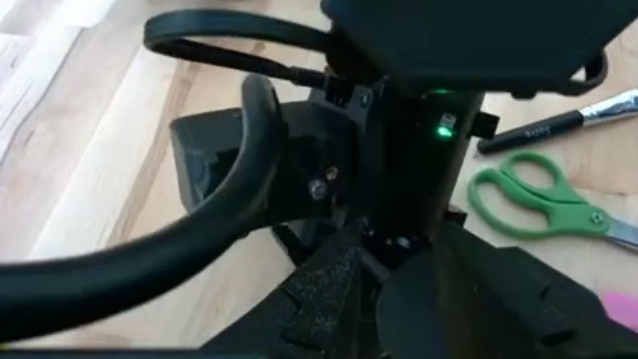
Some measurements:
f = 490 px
closer to camera: the surface at (464,297) or the surface at (82,187)?
The surface at (464,297).
Judging from the image, how far is the surface at (93,14) from the surface at (464,297)?
41.5 centimeters.
Checking: how far is the surface at (15,253) from my camera right now?
30.4 centimeters.
Is the surface at (555,323) nearer the camera than the surface at (93,14), or is it the reverse?
The surface at (555,323).
